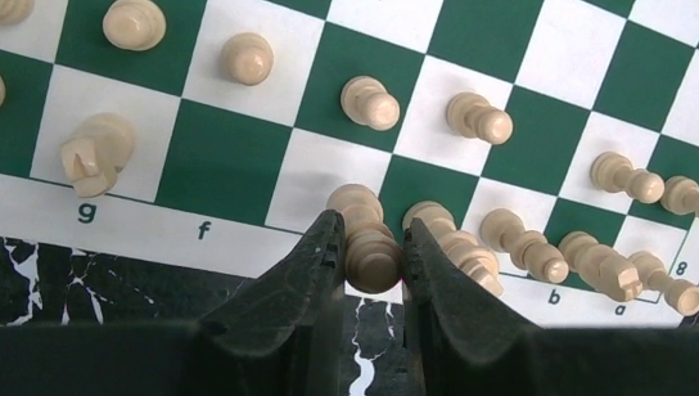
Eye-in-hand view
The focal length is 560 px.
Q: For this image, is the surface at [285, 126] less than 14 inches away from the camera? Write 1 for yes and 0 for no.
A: 1
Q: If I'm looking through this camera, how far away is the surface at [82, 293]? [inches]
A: 7.6 inches.
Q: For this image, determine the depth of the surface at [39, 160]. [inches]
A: Looks like 6.9 inches.
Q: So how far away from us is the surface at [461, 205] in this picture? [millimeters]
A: The camera is 212 millimeters from the surface at [461, 205].
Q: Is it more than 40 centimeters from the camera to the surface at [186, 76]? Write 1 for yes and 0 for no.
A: 0
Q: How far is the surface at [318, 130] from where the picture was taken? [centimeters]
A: 19.1 centimeters.
